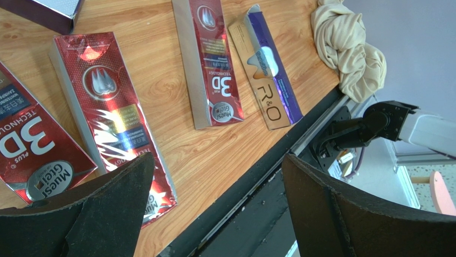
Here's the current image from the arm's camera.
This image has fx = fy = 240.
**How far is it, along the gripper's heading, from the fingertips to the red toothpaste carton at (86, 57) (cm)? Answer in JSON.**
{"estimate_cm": 11.6}

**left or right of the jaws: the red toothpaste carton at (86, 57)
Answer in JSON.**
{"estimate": "left"}

